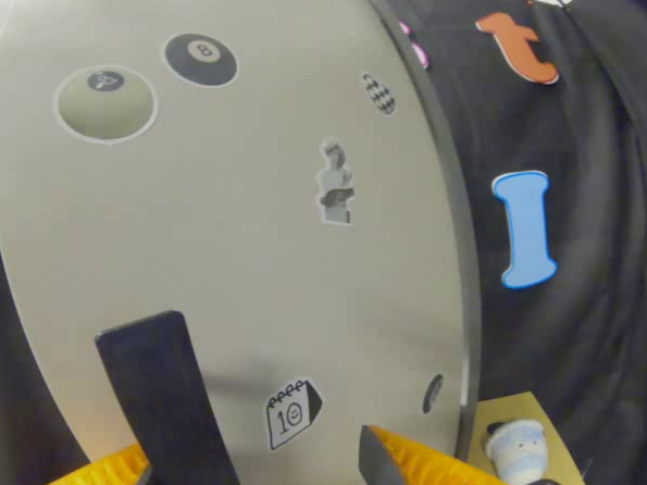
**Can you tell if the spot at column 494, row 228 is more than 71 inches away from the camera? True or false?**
False.

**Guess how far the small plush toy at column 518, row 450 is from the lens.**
Approx. 54 centimetres.

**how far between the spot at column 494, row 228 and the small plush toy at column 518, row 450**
Approx. 61 centimetres.

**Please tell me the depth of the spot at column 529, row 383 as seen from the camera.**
Approx. 93 centimetres.

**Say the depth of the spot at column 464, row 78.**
Approx. 79 centimetres.

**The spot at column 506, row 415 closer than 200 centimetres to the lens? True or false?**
True.

